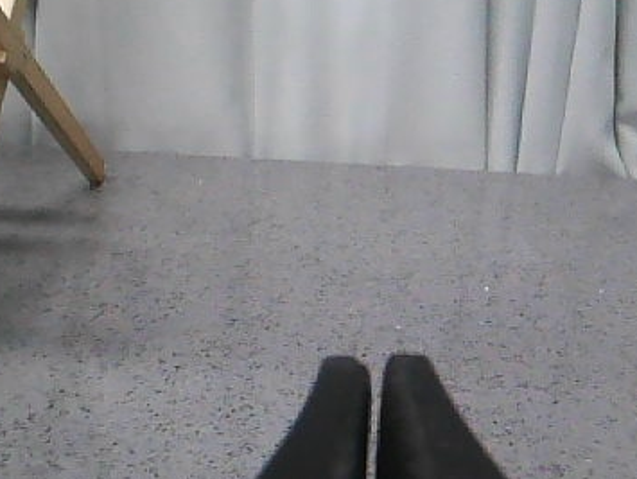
depth to point column 345, row 67 = 70cm
point column 517, row 449 depth estimate = 41cm
point column 34, row 408 observed depth = 44cm
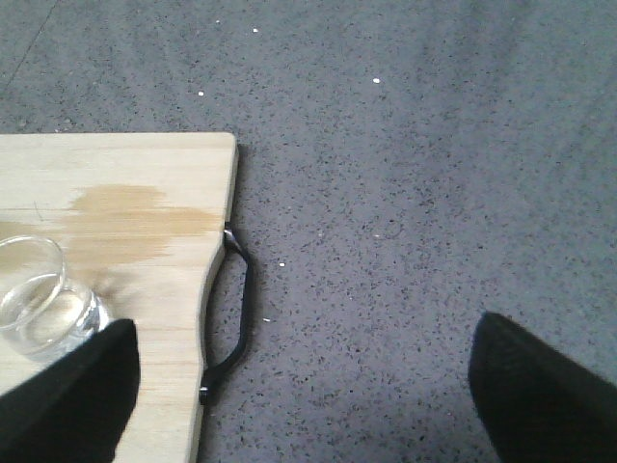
depth to point column 299, row 235 = 32cm
point column 186, row 323 depth estimate = 27cm
point column 508, row 32 observed depth = 45cm
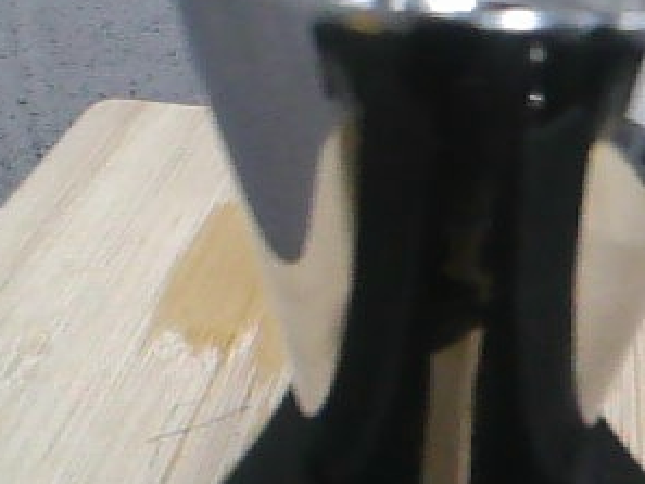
depth to point column 528, row 194 = 6cm
point column 79, row 124 depth estimate = 32cm
point column 474, row 393 observed depth = 7cm
